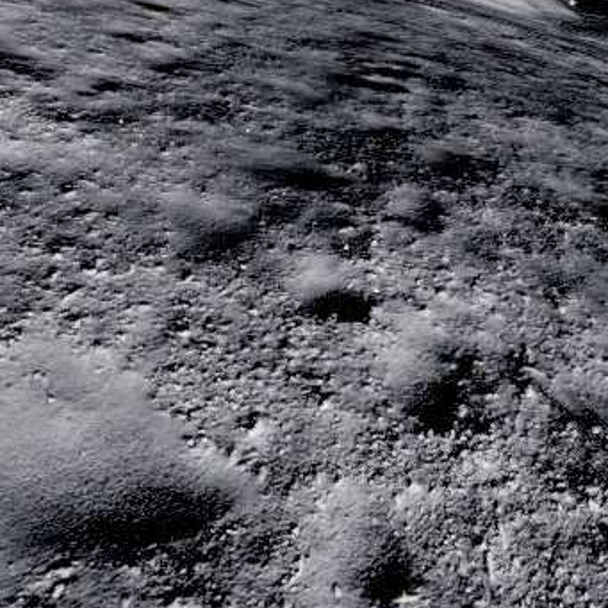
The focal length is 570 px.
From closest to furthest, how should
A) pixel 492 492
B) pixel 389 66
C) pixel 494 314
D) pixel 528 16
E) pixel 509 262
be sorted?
pixel 492 492 < pixel 494 314 < pixel 509 262 < pixel 389 66 < pixel 528 16

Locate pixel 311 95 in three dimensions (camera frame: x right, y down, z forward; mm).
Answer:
(89, -3153, 8414)

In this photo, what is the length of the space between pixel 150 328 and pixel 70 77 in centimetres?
411

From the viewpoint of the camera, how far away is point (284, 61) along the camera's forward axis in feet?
30.6

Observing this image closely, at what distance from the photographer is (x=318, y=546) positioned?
347 centimetres

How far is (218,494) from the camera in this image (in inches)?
135

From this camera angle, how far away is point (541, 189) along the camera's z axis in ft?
27.1

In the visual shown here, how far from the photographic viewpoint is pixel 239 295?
4.58 metres

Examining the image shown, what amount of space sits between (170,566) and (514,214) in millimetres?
5808

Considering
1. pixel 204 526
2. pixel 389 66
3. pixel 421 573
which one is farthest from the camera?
pixel 389 66

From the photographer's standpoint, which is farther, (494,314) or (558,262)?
(558,262)

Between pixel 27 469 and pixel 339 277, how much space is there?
3.00m

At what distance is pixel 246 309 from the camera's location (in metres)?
4.50

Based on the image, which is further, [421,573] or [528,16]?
[528,16]

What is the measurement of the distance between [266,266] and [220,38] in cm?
621

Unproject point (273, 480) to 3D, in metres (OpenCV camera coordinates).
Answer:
(-0.21, 1.04, 3.63)

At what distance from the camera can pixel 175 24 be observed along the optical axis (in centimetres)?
907

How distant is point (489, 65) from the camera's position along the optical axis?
13.7 m

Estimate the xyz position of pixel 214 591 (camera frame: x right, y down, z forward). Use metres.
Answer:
(-0.48, 1.45, 3.09)

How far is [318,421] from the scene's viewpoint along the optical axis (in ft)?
13.3

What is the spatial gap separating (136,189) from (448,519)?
3607mm

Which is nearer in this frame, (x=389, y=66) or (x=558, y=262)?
(x=558, y=262)

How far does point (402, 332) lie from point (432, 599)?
198cm
